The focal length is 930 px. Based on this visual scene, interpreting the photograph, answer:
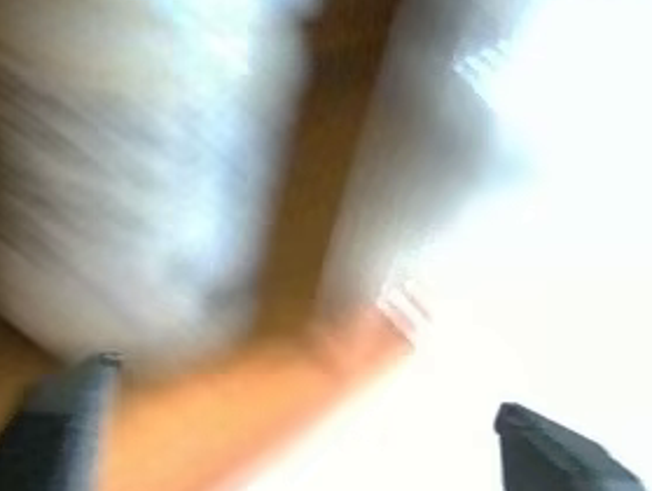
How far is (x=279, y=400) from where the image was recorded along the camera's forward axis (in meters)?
0.228

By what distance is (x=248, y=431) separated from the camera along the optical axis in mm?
218

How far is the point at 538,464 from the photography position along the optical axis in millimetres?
104

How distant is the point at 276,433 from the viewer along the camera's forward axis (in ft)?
0.728

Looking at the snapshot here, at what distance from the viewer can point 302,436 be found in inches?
8.90

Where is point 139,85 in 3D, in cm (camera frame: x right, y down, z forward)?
(-3.3, -2.8, 16.4)

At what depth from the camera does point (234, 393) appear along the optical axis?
223 mm

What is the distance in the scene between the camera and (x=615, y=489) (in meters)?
0.093

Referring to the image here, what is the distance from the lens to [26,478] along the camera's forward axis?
0.081 meters

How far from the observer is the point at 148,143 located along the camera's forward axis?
171 millimetres
